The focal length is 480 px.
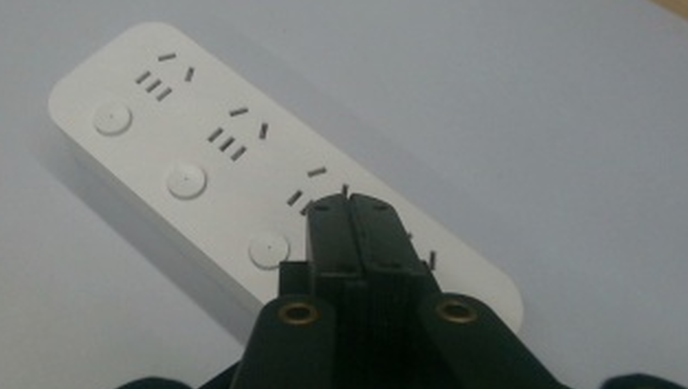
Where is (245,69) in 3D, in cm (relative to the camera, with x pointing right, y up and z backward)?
(-5.1, 6.4, -24.1)

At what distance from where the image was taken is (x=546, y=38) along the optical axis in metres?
0.285

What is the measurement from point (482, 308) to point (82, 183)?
190mm

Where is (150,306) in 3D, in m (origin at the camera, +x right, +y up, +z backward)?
(-0.079, -0.046, -0.186)

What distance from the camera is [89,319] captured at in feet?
0.591

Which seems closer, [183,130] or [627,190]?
[183,130]

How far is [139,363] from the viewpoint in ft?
0.581

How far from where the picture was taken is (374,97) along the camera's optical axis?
0.811 feet

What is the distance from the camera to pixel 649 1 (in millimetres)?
314

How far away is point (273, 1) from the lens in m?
0.265

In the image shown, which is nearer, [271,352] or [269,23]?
[271,352]

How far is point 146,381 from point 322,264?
0.033 m

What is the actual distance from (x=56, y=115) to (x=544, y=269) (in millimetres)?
218

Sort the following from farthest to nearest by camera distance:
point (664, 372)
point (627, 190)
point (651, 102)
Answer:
point (651, 102) > point (627, 190) > point (664, 372)

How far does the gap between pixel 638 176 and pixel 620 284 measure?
0.061m

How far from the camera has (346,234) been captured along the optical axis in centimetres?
9.2

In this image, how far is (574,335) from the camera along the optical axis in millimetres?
212

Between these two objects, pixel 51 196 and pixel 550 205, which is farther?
pixel 550 205

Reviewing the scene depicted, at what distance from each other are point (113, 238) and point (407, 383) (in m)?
0.161

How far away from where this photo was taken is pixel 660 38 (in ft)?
0.985

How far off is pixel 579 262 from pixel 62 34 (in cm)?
27.6

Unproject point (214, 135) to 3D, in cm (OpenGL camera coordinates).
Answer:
(-5.2, 2.4, -18.7)

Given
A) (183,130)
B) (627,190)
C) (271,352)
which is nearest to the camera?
(271,352)
